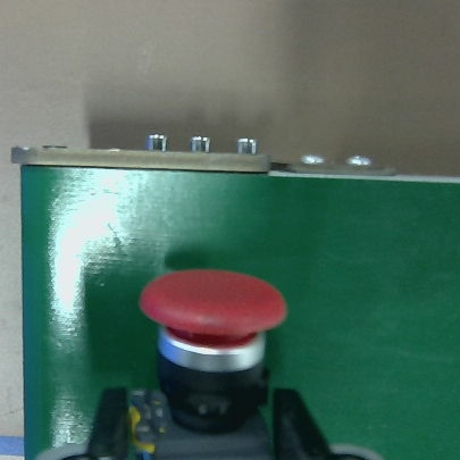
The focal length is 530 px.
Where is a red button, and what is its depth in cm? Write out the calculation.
Pixel: (205, 306)
Endpoints: (141, 307), (285, 307)
Span in pixels = 285 − 141 = 144 px
True span ≈ 4.0 cm
Distance = focal length × true span ÷ span in pixels = 530 × 4.0 ÷ 144 = 14.7 cm
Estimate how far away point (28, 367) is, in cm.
17.8
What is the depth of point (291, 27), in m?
0.221
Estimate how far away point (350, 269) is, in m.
0.168
